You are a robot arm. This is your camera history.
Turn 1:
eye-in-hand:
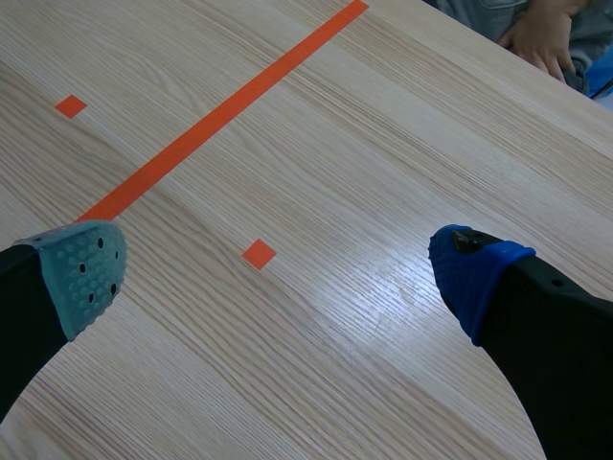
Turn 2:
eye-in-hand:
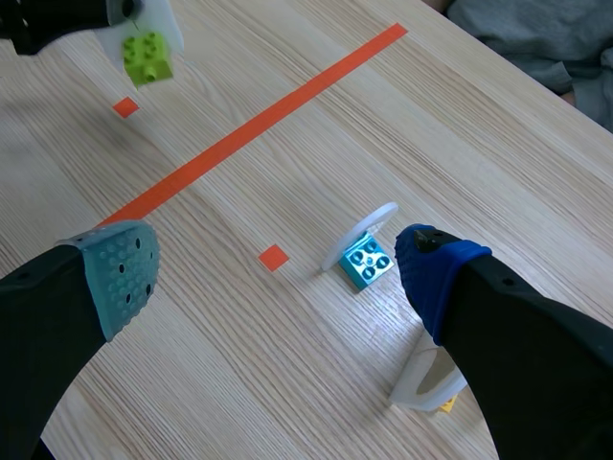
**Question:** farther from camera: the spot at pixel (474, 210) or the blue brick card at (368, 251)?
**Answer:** spot at pixel (474, 210)

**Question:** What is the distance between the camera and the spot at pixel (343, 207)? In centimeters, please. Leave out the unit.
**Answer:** 35.9

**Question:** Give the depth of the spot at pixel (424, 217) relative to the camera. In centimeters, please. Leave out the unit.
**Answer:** 36.5

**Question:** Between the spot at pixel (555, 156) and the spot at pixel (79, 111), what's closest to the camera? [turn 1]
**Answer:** spot at pixel (79, 111)

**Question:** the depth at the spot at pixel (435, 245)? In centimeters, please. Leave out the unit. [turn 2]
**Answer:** 10.7

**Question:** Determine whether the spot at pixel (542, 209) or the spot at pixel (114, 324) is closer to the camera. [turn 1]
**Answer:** spot at pixel (114, 324)

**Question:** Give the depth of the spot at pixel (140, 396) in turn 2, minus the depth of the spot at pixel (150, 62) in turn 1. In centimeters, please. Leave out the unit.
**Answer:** -8.8

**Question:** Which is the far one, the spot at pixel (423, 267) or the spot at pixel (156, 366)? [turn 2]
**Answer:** spot at pixel (156, 366)

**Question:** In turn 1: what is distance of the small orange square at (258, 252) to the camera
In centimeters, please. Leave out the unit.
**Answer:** 29.9

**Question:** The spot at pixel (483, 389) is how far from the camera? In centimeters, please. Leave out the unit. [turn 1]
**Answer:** 28.0

